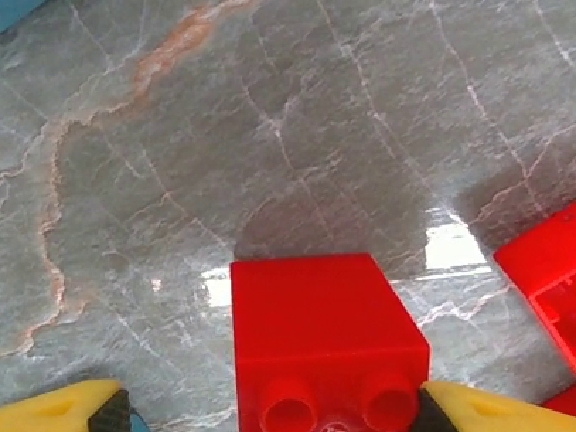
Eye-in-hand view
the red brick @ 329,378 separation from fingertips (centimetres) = 1.3
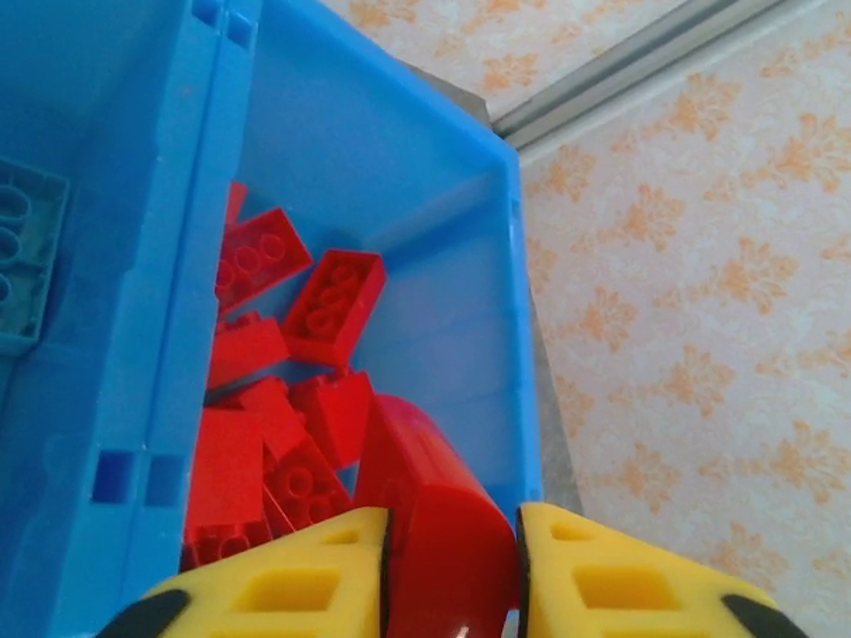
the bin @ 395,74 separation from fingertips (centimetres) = 19.4
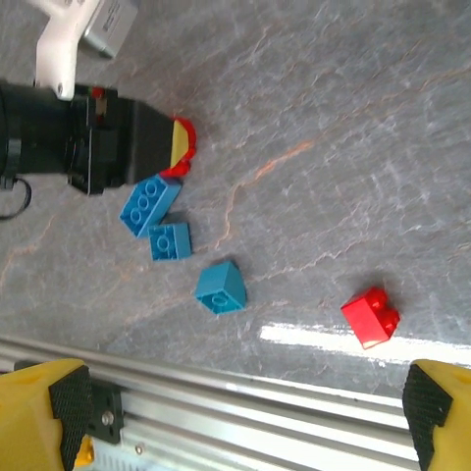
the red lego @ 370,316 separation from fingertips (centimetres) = 17.5
